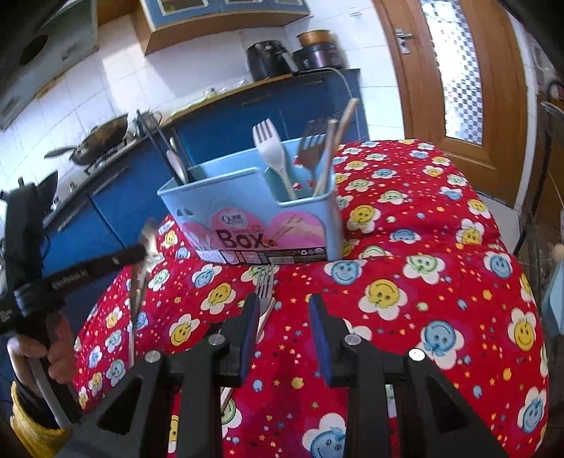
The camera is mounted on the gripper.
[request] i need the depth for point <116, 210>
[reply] About 58.2 cm.
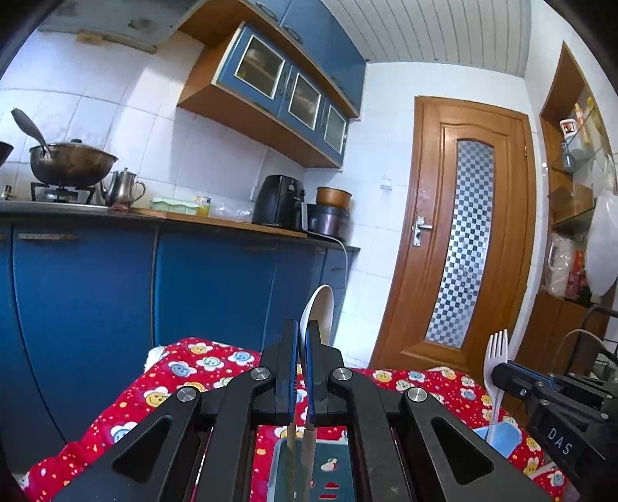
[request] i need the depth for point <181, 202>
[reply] About 90.0 cm.
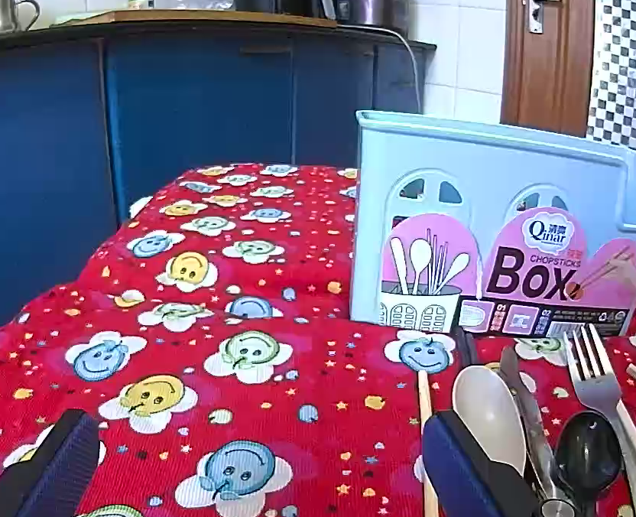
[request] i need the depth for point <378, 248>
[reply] About 24.5 cm.
